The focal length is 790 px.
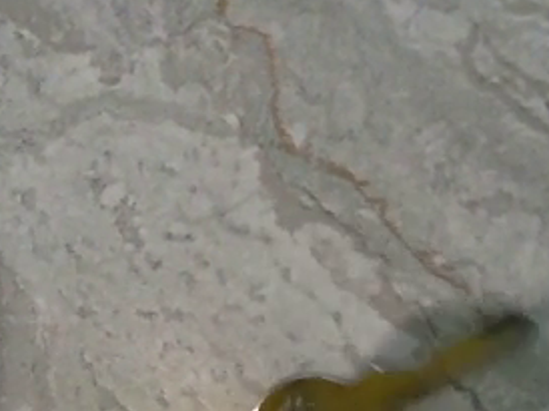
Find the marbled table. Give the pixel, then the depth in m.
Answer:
[11,41], 0.097 m

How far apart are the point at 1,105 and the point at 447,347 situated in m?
0.062

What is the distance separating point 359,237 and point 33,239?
0.041 meters

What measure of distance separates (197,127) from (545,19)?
4.1cm

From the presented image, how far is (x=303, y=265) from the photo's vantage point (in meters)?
0.091

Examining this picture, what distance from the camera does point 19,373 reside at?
10.0 cm

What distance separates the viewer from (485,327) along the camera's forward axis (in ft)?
0.288

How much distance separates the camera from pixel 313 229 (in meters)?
0.091

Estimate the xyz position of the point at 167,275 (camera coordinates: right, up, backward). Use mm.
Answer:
(-13, -9, -95)

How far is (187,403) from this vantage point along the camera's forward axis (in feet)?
0.314

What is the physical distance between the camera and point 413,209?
0.088 meters

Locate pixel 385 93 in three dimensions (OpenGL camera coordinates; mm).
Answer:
(13, 13, -88)

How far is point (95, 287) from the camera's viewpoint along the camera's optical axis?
3.82 inches

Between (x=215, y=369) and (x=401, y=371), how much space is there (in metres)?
0.022

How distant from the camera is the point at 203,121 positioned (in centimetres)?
9.3
